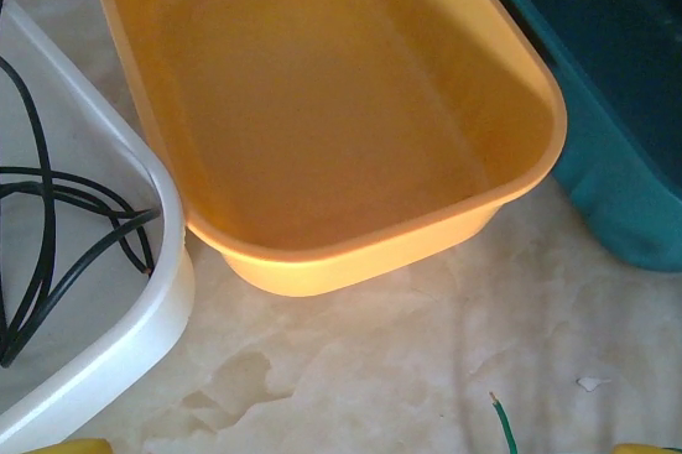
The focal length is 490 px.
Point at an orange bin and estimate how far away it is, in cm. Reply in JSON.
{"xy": [343, 131], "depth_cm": 26.2}
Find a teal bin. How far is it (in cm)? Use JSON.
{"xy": [656, 68], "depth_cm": 29.8}
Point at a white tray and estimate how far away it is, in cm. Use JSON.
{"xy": [129, 335], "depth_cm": 14.9}
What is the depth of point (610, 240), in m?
0.238
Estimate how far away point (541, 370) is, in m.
0.223
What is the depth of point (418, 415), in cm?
21.1
